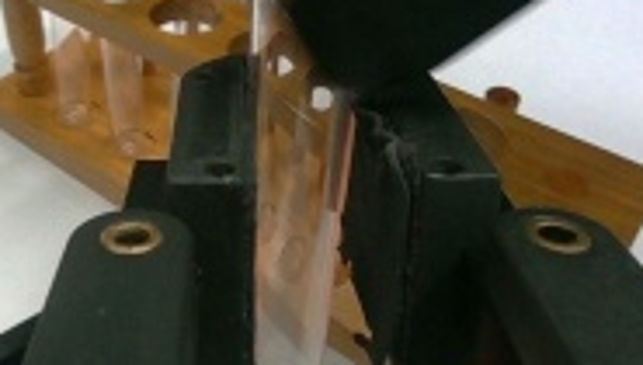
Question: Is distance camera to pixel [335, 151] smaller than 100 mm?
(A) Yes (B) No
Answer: (A)

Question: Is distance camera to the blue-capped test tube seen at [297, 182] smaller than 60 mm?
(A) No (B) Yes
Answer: (A)

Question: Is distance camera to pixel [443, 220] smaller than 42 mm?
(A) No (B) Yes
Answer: (A)

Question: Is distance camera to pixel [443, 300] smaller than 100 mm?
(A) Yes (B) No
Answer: (A)

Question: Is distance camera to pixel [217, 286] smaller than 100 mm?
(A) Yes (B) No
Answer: (A)

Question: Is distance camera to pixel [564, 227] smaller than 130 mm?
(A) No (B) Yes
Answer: (B)

